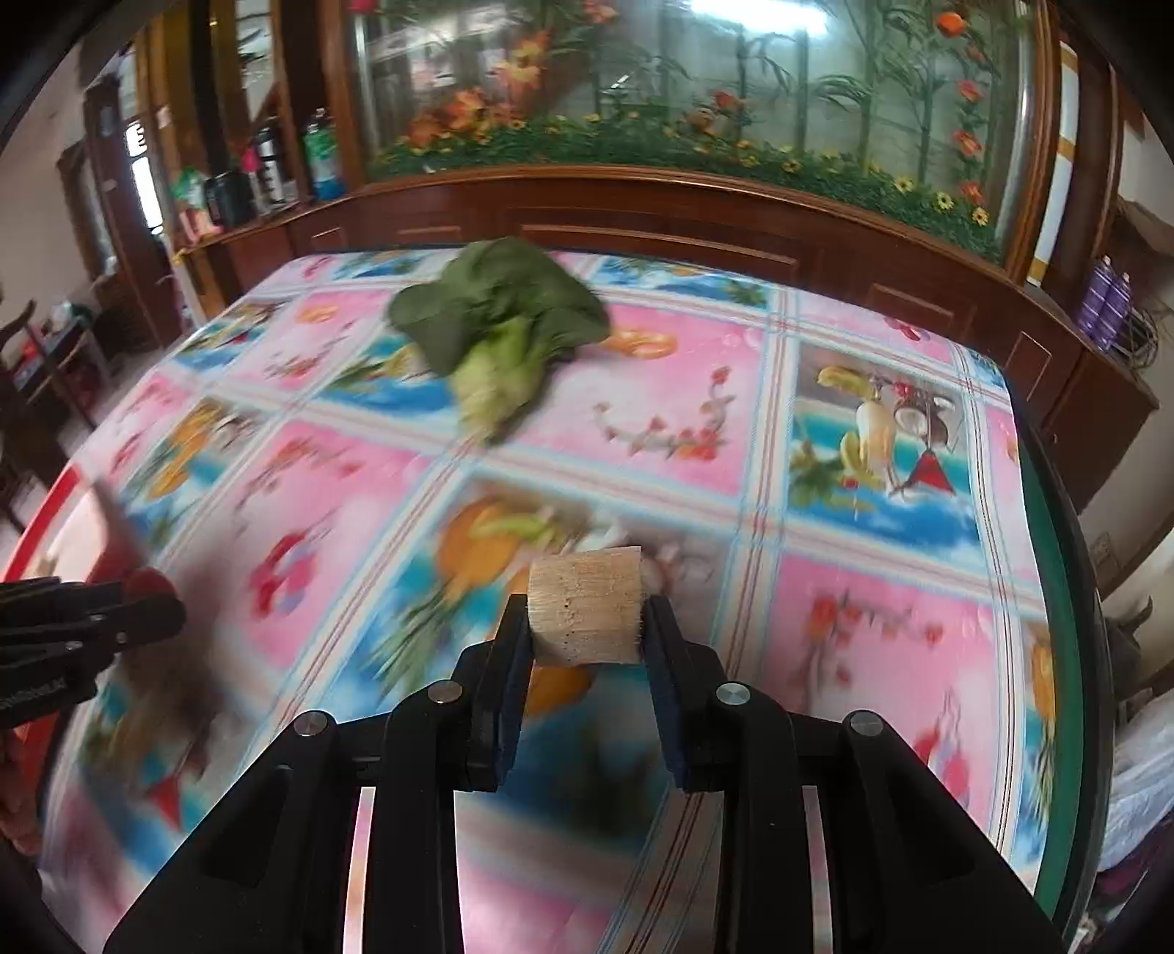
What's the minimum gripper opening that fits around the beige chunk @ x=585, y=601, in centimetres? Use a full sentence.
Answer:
Edge to edge, the beige chunk @ x=585, y=601 spans 2.7 centimetres.
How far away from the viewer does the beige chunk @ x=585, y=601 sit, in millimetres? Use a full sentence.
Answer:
From the viewpoint of this photo, the beige chunk @ x=585, y=601 is 103 millimetres away.
